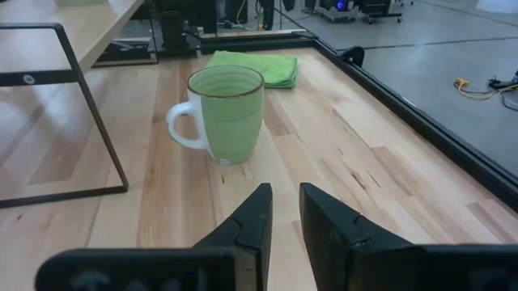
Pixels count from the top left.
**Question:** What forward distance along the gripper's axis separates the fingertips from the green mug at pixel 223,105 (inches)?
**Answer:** 6.9 in in the pointing direction.

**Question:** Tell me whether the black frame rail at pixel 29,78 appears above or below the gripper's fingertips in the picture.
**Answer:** The black frame rail at pixel 29,78 appears above the gripper's fingertips in the picture.

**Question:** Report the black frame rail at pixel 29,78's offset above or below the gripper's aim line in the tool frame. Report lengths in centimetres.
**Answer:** Shift 3.4 cm up.

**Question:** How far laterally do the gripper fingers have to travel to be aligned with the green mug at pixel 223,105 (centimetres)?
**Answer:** I'd say 4.8 cm to the left.

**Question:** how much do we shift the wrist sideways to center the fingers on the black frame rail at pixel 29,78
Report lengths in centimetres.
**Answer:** Approximately 19.6 cm to the left.

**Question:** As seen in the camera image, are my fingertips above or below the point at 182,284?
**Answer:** The fingertips appear above the point at 182,284 in the camera image.

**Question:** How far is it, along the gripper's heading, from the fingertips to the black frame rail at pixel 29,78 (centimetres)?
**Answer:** 11.9 cm more.

